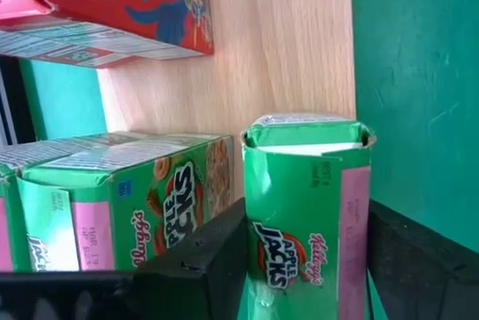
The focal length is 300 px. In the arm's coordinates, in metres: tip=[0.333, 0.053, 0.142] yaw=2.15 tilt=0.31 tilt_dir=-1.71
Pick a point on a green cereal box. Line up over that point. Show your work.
Green cereal box: at (306, 151)
Where the gripper would land: (306, 209)
Gap right in the image ≈ 0.004 m
Gap up in the image ≈ 0.025 m
Image right, in the arm's axes = (cos(yaw), sin(yaw)) = (cos(2.15), sin(2.15)) = (-0.547, 0.837)
Image up, in the arm's axes = (-sin(yaw), cos(yaw)) = (-0.837, -0.547)
Move = gap right * image right + gap up * image up = 0.004 * (-0.547, 0.837) + 0.025 * (-0.837, -0.547) = (-0.023, -0.010) m
New position = tip + move = (0.333, 0.053) + (-0.023, -0.010) = (0.310, 0.043) m
Length of the move = sqrt((-0.023)^2 + (-0.010)^2) = 0.025 m
Lined up before the move (within 0.02 m)? 0.025 >= 0.02, so no
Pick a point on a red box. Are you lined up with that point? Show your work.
Red box: at (90, 28)
Where the gripper would land: (306, 209)
Gap right in the image ≈ -0.086 m
Gap up in the image ≈ 0.069 m
Image right, in the arm's axes = (cos(yaw), sin(yaw)) = (cos(2.15), sin(2.15)) = (-0.547, 0.837)
Image up, in the arm's axes = (-sin(yaw), cos(yaw)) = (-0.837, -0.547)
Move = gap right * image right + gap up * image up = -0.086 * (-0.547, 0.837) + 0.069 * (-0.837, -0.547) = (-0.011, -0.110) m
New position = tip + move = (0.333, 0.053) + (-0.011, -0.110) = (0.322, -0.057) m
Length of the move = sqrt((-0.011)^2 + (-0.110)^2) = 0.111 m
Lined up (within 0.02 m)? 0.111 >= 0.02, so no
